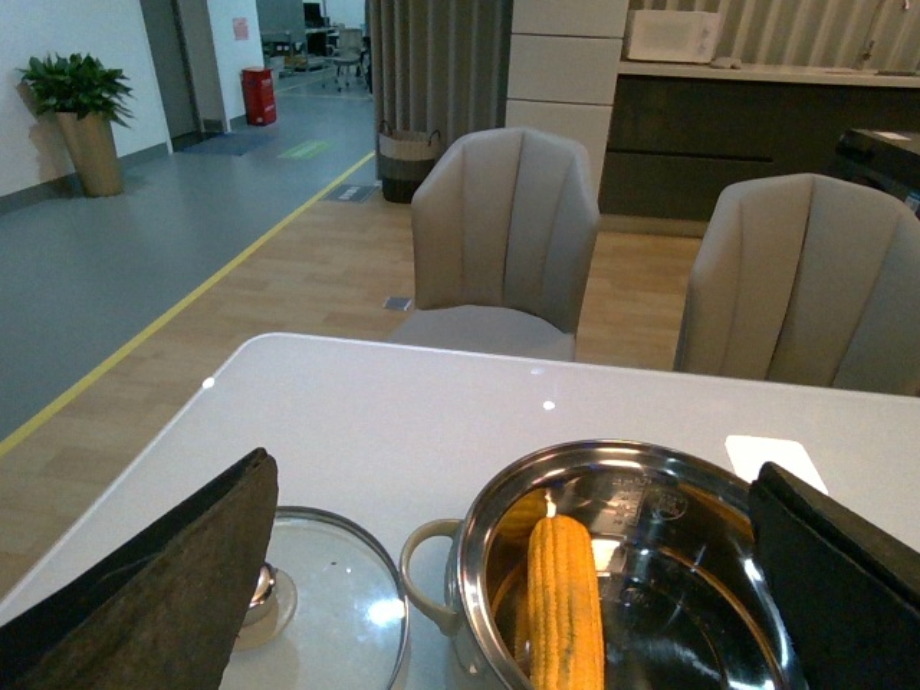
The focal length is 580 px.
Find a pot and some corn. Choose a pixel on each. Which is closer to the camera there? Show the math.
Pot: pixel (687, 610), depth ≈ 41.8 cm
Corn: pixel (564, 603), depth ≈ 34.9 cm
Comparison: 34.9 < 41.8
Closer: corn
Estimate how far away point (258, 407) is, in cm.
70.9
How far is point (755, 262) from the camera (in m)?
1.12
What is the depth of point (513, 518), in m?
0.40
